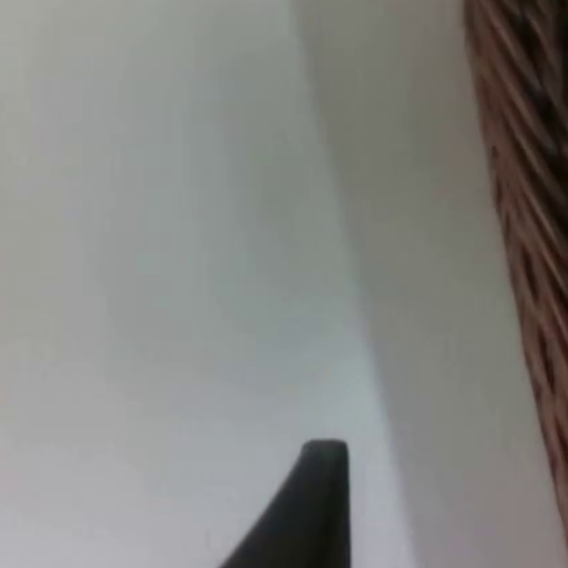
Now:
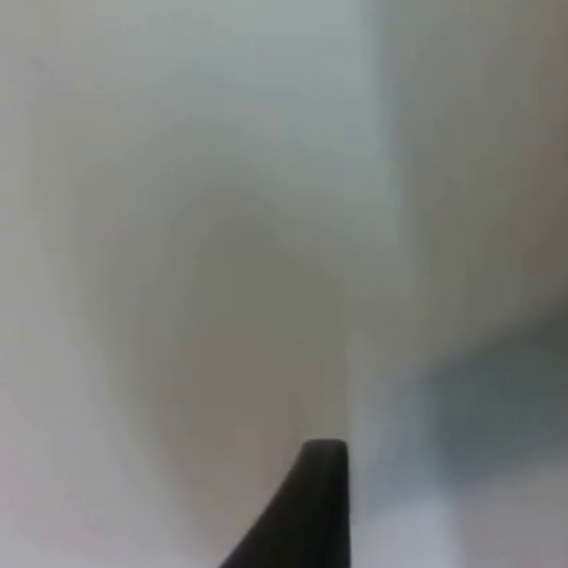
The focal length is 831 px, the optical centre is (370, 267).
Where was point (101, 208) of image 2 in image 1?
[179, 153]
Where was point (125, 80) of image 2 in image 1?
[192, 87]
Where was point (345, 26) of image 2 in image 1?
[306, 60]
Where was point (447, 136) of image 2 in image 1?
[365, 119]
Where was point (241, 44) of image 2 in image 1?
[251, 69]
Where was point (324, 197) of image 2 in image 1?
[297, 151]
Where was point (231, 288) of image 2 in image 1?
[248, 199]
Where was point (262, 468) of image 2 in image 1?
[266, 303]
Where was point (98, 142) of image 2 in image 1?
[178, 118]
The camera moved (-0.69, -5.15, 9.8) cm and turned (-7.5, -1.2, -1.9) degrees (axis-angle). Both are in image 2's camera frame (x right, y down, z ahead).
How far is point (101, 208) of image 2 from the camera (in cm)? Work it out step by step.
Same point in image 1: (179, 153)
Lens distortion: small
Corrected for the turn = (179, 153) rotated by (7.5, 1.2, 1.9) degrees = (198, 34)
Disparity in y = 34 - 208 = -174 px
Pixels from centre = 34 - 267 = -233 px
Depth = (focal length * move down - pixels from centre * move ahead) / disparity = (831 * (-5.15) - (-233) * 9.8) / (-174) = (-4279.65 - (-2283.4)) / (-174) = -1996.25 / (-174) = 11.5 cm
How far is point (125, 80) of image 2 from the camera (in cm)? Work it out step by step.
Same point in image 1: (192, 87)
Lens distortion: small
Corrected for the turn = (192, 87) rotated by (7.5, 1.2, 1.9) degrees = (212, -36)
Disparity in y = -36 - 80 = -116 px
Pixels from centre = -36 - 267 = -303 px
Depth = (focal length * move down - pixels from centre * move ahead) / disparity = (831 * (-5.15) - (-303) * 9.8) / (-116) = (-4279.65 - (-2969.4)) / (-116) = -1310.25 / (-116) = 11.3 cm
